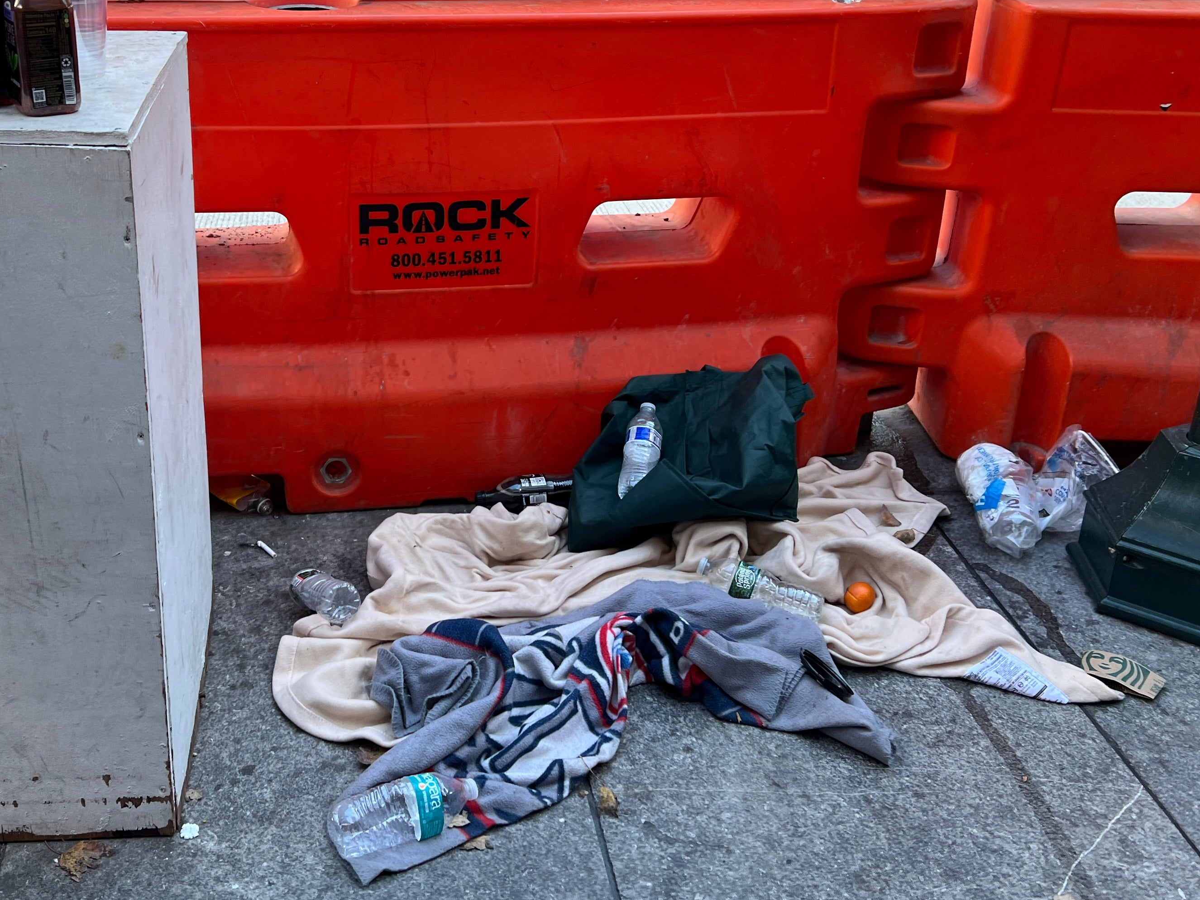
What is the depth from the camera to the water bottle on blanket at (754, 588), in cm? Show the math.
Edge pixels: (698, 567), (822, 605)
Real size across the view ~ 34.2 cm
Size in pixels = sqrt((822 - 698)**2 + (605 - 567)**2) = 130 px
Focal length ~ 1310 px
Distance = focal length * real size / size in pixels = 1310 * 34.2 / 130 = 344.6 cm
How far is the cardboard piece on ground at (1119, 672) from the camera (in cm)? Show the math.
Edge pixels: (1083, 653), (1160, 692)
Real size across the view ~ 21.4 cm
Size in pixels = sqrt((1160 - 1083)**2 + (692 - 653)**2) = 86 px
Distance = focal length * real size / size in pixels = 1310 * 21.4 / 86 = 326.0 cm
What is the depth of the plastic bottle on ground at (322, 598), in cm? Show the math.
Edge pixels: (296, 573), (354, 614)
Real size across the view ~ 18.8 cm
Size in pixels = sqrt((354 - 296)**2 + (614 - 573)**2) = 71 px
Distance = focal length * real size / size in pixels = 1310 * 18.8 / 71 = 346.9 cm
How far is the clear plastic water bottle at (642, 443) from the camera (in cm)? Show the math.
Edge pixels: (642, 402), (626, 495)
Real size across the view ~ 26.3 cm
Size in pixels = sqrt((642 - 626)**2 + (495 - 402)**2) = 94 px
Distance = focal length * real size / size in pixels = 1310 * 26.3 / 94 = 366.5 cm
